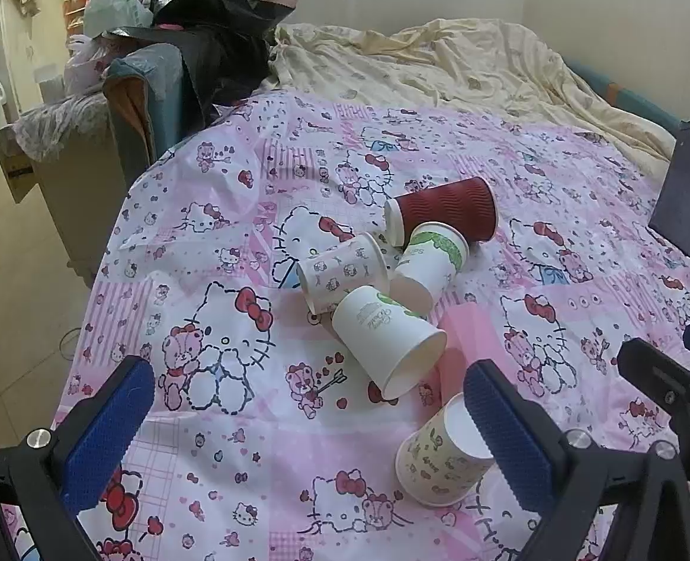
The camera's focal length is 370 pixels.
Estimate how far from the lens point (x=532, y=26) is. Approximately 1297 mm.
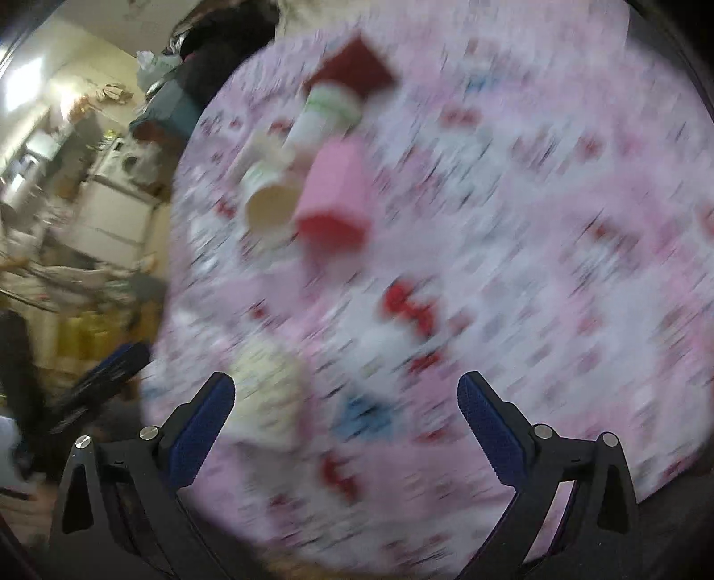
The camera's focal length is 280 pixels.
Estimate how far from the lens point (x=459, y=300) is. Approximately 179 mm.
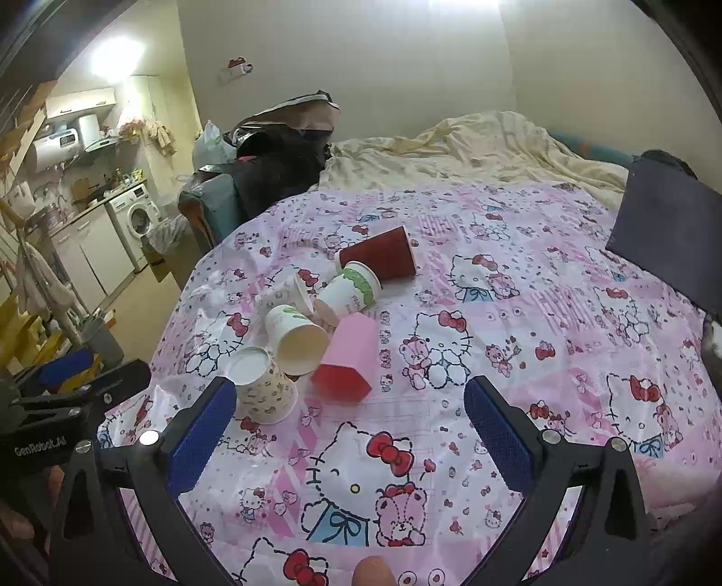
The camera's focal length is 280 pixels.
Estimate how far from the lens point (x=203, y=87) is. Approximately 1227 mm.
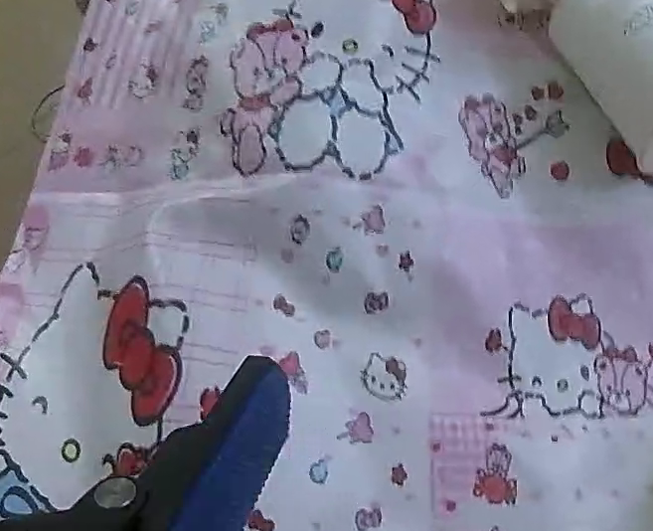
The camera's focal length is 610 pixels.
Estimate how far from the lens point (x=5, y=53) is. Approximately 1051 mm.
